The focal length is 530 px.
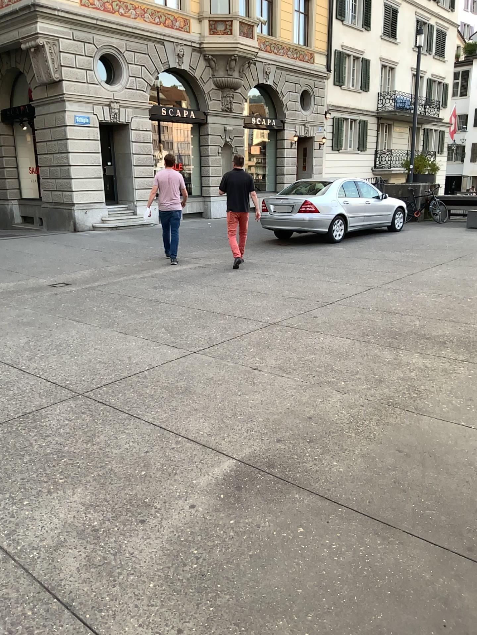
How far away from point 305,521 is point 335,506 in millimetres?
177

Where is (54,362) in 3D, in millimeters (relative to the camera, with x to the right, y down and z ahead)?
(-1513, 382, 4336)

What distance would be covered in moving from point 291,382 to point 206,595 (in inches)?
81.5

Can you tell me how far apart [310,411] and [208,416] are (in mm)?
641

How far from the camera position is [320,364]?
164 inches

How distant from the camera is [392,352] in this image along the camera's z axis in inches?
173

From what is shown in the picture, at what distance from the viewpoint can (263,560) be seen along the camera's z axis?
2.06 m

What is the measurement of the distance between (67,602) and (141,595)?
260mm

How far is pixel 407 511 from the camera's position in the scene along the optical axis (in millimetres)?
2322

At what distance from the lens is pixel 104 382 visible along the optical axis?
3902 mm

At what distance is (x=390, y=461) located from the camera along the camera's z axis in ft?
8.93

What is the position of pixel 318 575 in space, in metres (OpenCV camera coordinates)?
(0.29, 0.97, 1.97)

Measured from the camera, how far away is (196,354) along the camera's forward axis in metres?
4.47

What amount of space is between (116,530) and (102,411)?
4.07 ft

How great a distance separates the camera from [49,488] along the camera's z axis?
256 centimetres

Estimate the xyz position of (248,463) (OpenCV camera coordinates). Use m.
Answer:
(0.05, 0.77, 2.75)

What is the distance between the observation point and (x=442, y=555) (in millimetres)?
2053

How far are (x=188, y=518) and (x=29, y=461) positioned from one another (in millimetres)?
1021
